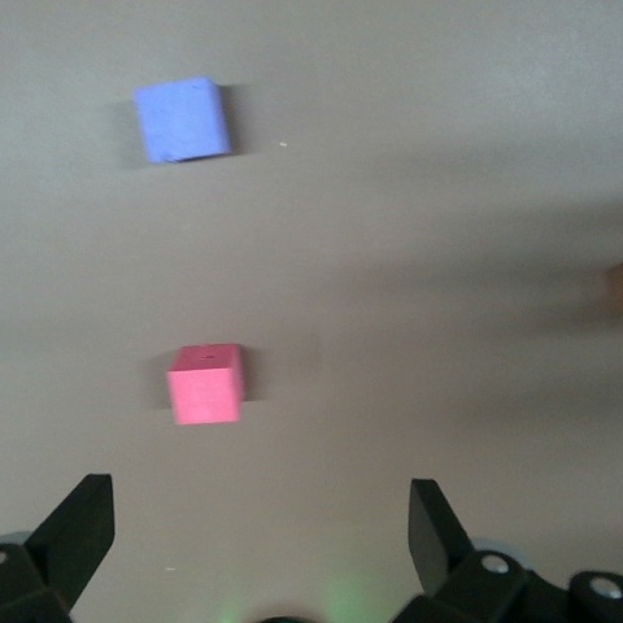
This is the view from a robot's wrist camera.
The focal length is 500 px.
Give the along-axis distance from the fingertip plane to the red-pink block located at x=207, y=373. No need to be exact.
31cm.
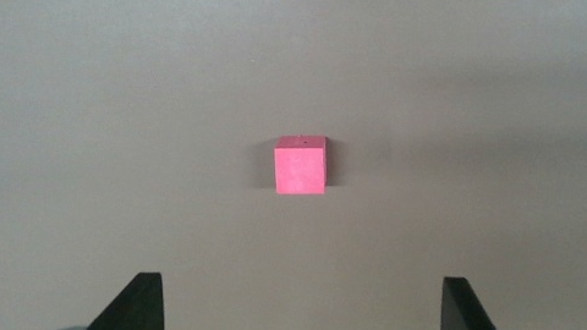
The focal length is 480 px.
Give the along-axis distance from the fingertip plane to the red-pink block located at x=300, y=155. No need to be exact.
41cm.
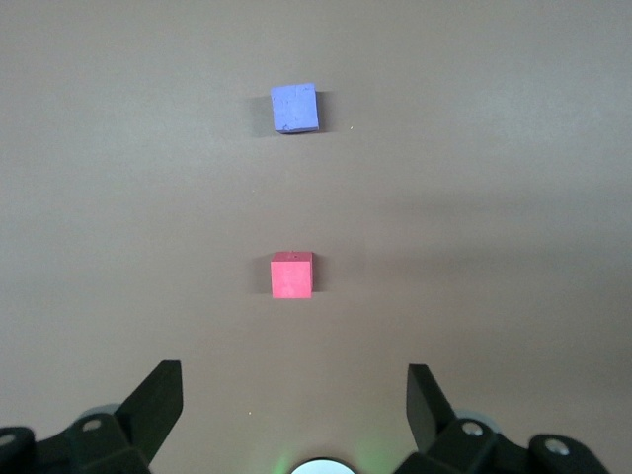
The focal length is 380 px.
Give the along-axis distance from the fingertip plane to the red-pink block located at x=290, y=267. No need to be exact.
41cm.
